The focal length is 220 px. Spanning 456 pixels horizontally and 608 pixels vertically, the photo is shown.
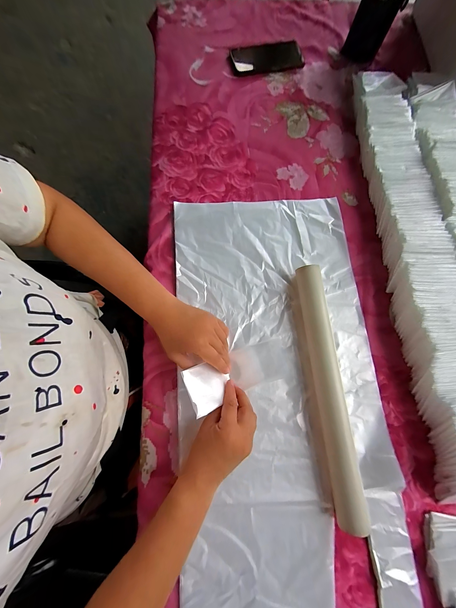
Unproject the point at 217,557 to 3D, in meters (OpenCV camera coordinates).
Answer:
(-0.014, 0.331, 0.292)

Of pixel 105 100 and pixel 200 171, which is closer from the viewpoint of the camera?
pixel 200 171

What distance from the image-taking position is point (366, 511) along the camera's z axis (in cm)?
28.0

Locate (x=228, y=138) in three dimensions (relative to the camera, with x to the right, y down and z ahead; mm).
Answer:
(1, -333, 443)

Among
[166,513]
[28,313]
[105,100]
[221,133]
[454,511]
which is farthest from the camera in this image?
[105,100]

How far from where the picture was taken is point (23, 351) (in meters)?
0.185

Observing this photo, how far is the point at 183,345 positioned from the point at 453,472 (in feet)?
1.303

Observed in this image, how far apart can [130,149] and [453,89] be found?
1.399 m

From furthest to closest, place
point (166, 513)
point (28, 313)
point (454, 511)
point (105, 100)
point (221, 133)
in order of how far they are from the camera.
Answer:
point (105, 100)
point (221, 133)
point (454, 511)
point (166, 513)
point (28, 313)

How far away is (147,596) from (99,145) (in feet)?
5.540

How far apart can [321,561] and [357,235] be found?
1.610 ft

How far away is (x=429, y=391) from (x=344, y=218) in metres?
0.308

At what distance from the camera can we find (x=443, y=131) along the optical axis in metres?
0.407

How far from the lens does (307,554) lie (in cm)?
29.4

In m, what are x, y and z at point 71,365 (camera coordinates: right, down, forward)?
(-0.152, 0.059, 0.217)

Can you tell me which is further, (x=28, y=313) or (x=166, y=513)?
(x=166, y=513)

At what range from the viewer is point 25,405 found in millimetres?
178

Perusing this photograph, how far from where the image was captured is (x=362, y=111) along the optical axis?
43.6 cm

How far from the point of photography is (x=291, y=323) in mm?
364

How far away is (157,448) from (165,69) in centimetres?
77.1

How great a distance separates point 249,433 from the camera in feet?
0.965

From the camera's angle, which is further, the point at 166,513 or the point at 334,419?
the point at 334,419

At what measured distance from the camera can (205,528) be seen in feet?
0.974
